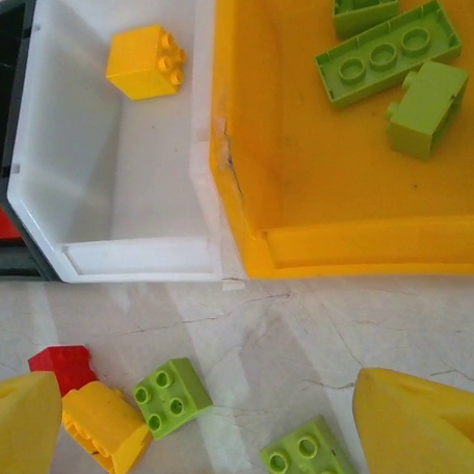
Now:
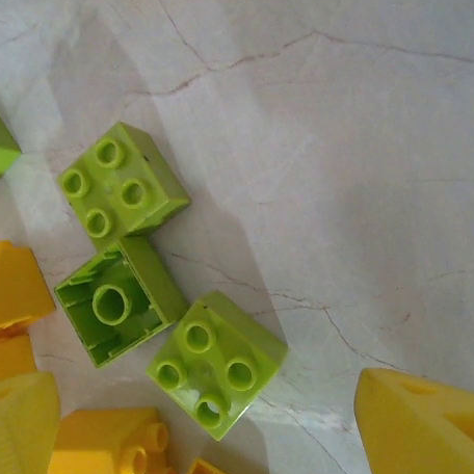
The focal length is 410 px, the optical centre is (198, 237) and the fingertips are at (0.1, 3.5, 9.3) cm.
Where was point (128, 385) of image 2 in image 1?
out of view
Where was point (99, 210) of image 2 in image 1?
out of view
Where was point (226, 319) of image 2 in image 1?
out of view
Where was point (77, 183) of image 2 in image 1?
[280, 464]
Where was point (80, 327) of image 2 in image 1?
out of view
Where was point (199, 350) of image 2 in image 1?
out of view
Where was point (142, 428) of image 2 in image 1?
out of view
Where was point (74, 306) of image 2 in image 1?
out of view
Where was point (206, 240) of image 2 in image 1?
out of view
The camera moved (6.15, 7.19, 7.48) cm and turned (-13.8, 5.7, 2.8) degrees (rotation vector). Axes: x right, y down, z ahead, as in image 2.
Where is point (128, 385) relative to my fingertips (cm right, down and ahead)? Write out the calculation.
In image 1: out of view, so can't triangulate
Depth ≈ 15.5 cm
Right of the camera = (x - centre x) × depth / focal length = (128 - 198) × 15.5 / 410 = -2.6 cm
Down from the camera = (y - centre y) × depth / focal length = (385 - 237) × 15.5 / 410 = 5.6 cm
Offset = (right, down, depth) - fingertips = (-2.6, 5.6, 15.5) - (0.1, 3.5, 9.3) = (-2.7, 2.1, 6.2) cm
Between the fingers? no
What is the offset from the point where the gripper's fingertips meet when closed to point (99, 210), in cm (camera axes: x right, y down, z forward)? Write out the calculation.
In image 1: out of view, so can't triangulate
Depth ≈ 13.0 cm
Right of the camera = (x - centre x) × depth / focal length = (99 - 198) × 13.0 / 410 = -3.1 cm
Down from the camera = (y - centre y) × depth / focal length = (210 - 237) × 13.0 / 410 = -0.9 cm
Offset = (right, down, depth) - fingertips = (-3.1, -0.9, 13.0) - (0.1, 3.5, 9.3) = (-3.2, -4.4, 3.7) cm
Between the fingers? no
